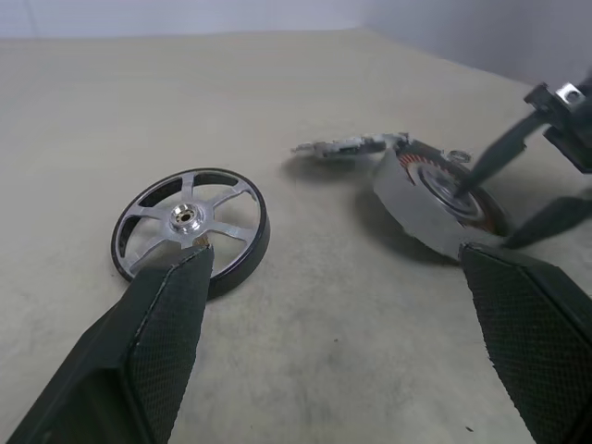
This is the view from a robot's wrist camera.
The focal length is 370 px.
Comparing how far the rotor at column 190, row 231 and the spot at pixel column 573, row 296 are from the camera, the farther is the rotor at column 190, row 231.
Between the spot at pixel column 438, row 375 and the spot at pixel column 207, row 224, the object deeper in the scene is the spot at pixel column 207, row 224.
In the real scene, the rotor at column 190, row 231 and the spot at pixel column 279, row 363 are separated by 7.8 cm, point to point.
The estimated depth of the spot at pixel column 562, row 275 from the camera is 7.1 cm.
